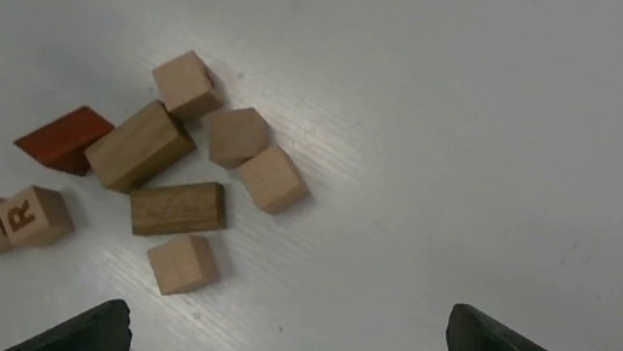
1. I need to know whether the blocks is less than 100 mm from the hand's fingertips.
no
